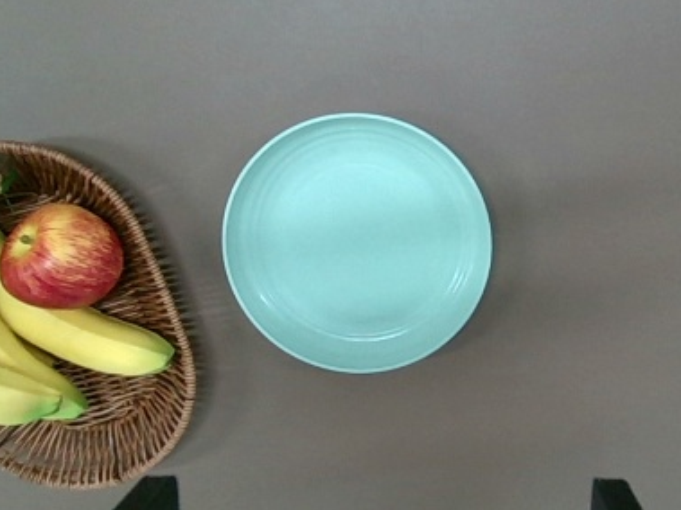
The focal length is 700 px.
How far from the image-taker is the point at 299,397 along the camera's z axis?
22.61 inches

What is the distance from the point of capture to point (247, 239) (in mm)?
532

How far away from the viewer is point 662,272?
508 mm

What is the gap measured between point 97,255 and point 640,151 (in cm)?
39.3

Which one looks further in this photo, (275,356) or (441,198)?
(275,356)

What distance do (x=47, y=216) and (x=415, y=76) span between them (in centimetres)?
27.0

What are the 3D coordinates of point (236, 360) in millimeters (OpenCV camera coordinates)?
(-81, 83, 572)

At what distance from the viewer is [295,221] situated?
1.744 feet

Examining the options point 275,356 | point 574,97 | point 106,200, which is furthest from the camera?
point 275,356

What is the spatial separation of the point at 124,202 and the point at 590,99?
0.340m

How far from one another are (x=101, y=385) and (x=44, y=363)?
54 mm

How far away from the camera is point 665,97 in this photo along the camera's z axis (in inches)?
18.66

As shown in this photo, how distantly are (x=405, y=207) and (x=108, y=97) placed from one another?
0.757 feet

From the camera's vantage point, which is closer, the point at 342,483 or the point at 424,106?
the point at 424,106

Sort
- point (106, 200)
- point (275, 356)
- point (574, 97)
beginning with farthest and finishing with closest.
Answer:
point (275, 356) → point (106, 200) → point (574, 97)

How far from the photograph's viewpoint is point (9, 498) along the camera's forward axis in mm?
633

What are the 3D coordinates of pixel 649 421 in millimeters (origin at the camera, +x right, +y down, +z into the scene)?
(250, 135, 541)

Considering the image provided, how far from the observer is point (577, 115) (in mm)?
487

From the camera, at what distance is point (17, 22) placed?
0.522 meters

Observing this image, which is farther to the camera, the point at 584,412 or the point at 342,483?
the point at 342,483

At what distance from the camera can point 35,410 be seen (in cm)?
51.0

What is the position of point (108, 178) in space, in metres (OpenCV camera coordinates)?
(-0.172, -0.058, 0.545)

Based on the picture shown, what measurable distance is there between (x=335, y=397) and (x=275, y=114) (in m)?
0.229
